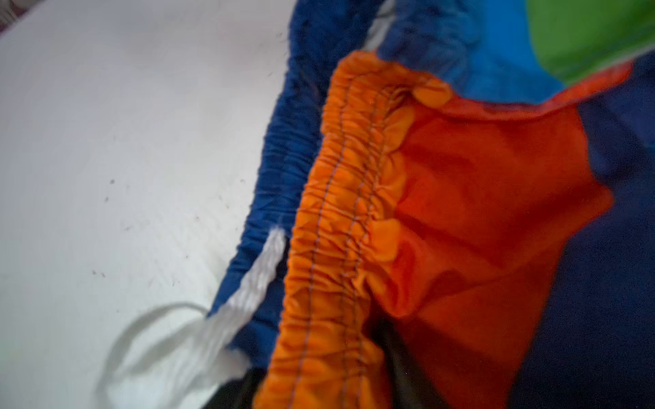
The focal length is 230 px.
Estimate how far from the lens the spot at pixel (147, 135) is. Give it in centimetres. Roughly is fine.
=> 16 cm.
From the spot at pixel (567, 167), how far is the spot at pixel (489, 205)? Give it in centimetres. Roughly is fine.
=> 3 cm.
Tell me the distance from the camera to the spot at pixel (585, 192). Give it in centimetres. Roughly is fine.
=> 8 cm.
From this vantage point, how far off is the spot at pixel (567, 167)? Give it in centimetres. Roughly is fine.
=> 8 cm.
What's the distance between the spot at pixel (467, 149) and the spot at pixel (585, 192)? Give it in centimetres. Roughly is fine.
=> 4 cm.
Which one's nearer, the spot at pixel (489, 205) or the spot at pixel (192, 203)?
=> The spot at pixel (489, 205).
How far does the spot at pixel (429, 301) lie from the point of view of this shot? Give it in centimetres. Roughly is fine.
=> 8 cm.
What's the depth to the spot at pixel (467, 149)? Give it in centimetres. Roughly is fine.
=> 9 cm.
